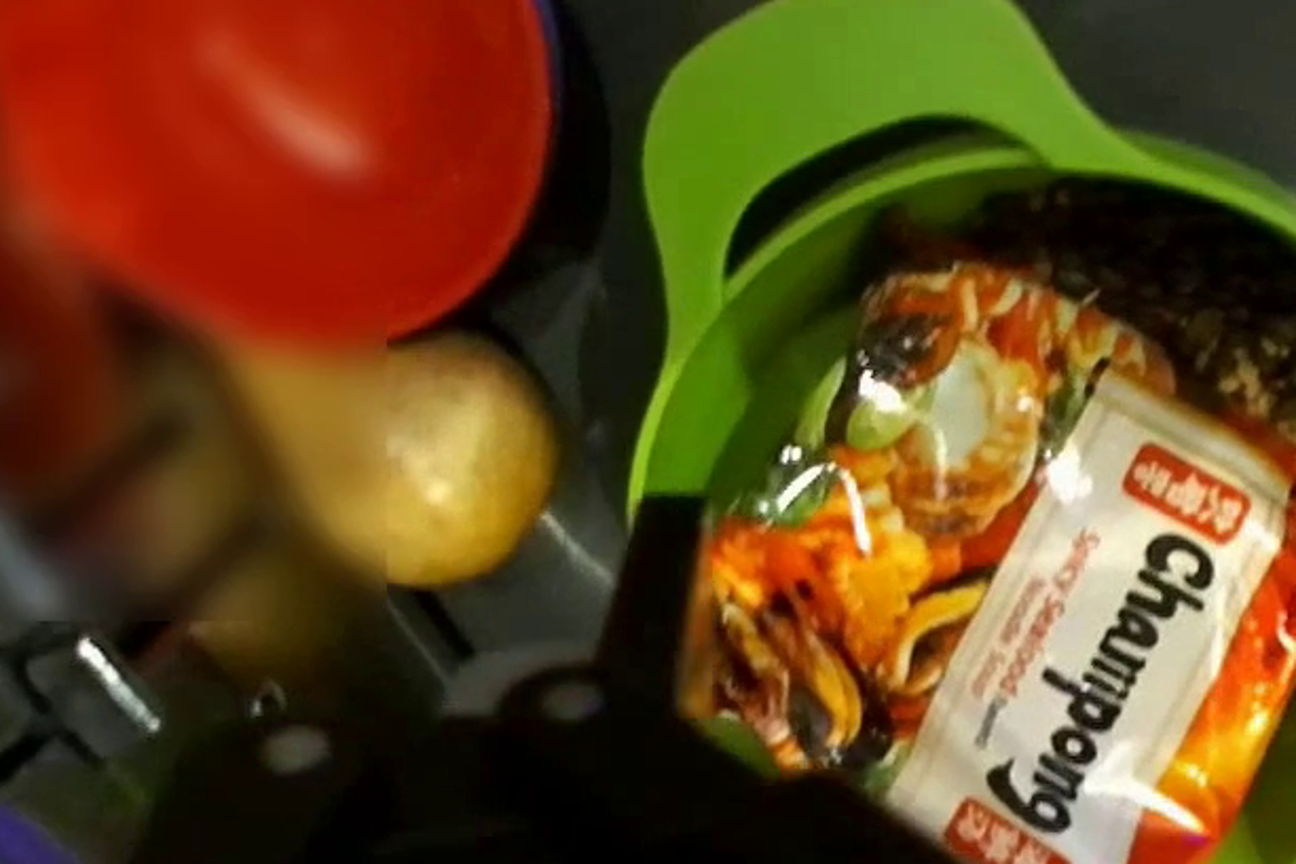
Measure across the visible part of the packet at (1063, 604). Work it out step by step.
Actual span ≈ 12.9 cm
Edge pixels: (785, 452), (1275, 720)
Apparent span = √((1275 − 785)² + (720 − 452)²) = 559 px
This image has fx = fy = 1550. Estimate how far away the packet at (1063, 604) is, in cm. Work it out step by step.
Distance = focal length × actual span / apparent span = 1550 × 12.9 / 559 = 35.8 cm
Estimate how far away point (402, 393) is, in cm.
38.8
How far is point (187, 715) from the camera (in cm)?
36.6
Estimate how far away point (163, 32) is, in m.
0.392
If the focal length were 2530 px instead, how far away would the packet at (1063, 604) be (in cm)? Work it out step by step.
Distance = focal length × actual span / apparent span = 2530 × 12.9 / 559 = 58.4 cm
